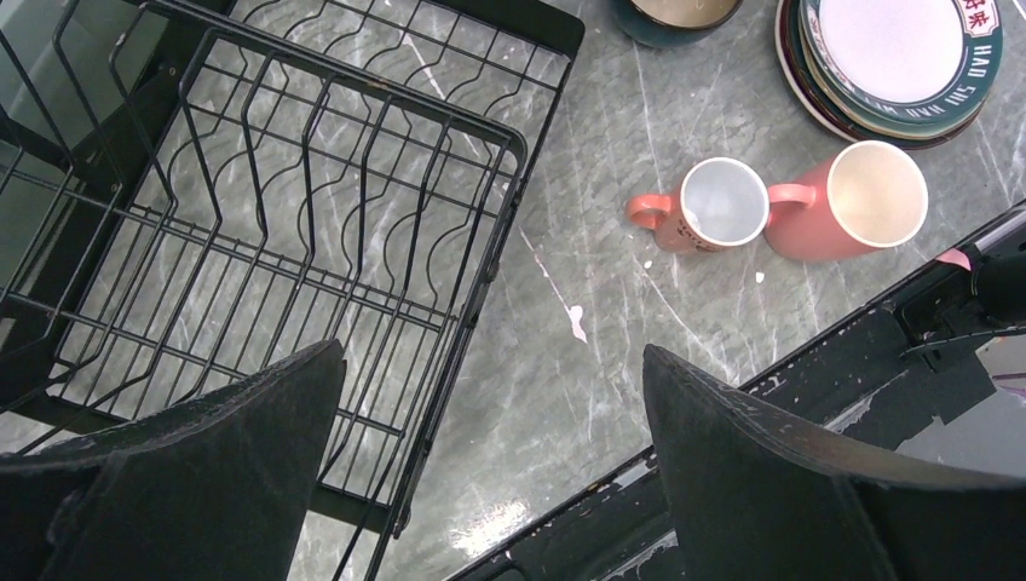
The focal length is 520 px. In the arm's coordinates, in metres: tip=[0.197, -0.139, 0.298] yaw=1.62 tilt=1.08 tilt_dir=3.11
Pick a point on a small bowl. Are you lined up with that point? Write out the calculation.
Small bowl: at (664, 23)
Where the gripper would land if lowered vertically: (456, 378)
Error right in the image ≈ 0.158 m
Error up in the image ≈ 0.285 m
Image right, in the arm's axes = (cos(yaw), sin(yaw)) = (cos(1.62), sin(1.62)) = (-0.049, 0.999)
Image up, in the arm's axes = (-sin(yaw), cos(yaw)) = (-0.999, -0.049)
Move = error right × image right + error up × image up = 0.158 × (-0.049, 0.999) + 0.285 × (-0.999, -0.049) = (-0.292, 0.144) m
Goal = tip + move = (0.197, -0.139) + (-0.292, 0.144) = (-0.095, 0.005) m
Distance to move = √((-0.292)² + 0.144²) = 0.326 m
Lined up (within 0.02 m)? 0.326 ≥ 0.02, so no
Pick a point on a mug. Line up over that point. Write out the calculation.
Mug: at (710, 217)
Where the gripper would land if lowered vertically: (456, 378)
Error right in the image ≈ 0.213 m
Error up in the image ≈ 0.138 m
Image right, in the arm's axes = (cos(yaw), sin(yaw)) = (cos(1.62), sin(1.62)) = (-0.049, 0.999)
Image up, in the arm's axes = (-sin(yaw), cos(yaw)) = (-0.999, -0.049)
Move = error right × image right + error up × image up = 0.213 × (-0.049, 0.999) + 0.138 × (-0.999, -0.049) = (-0.148, 0.206) m
Goal = tip + move = (0.197, -0.139) + (-0.148, 0.206) = (0.049, 0.067) m
Distance to move = √((-0.148)² + 0.206²) = 0.254 m
Lined up before the move (within 0.02 m)? 0.254 ≥ 0.02, so no
